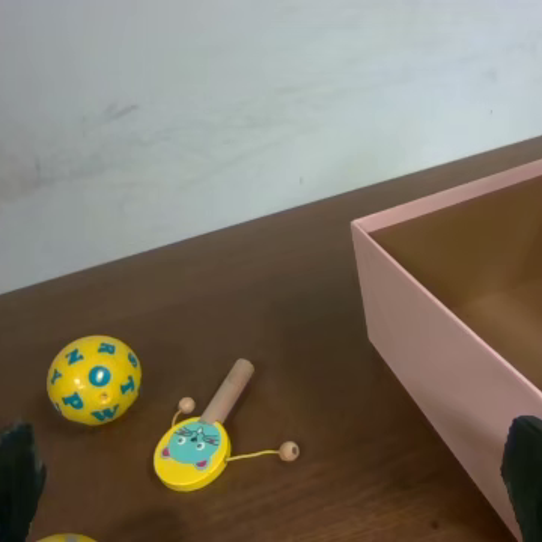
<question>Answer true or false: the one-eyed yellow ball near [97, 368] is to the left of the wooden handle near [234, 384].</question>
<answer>true</answer>
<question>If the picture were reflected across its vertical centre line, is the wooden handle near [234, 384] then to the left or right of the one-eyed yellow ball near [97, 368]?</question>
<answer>left</answer>
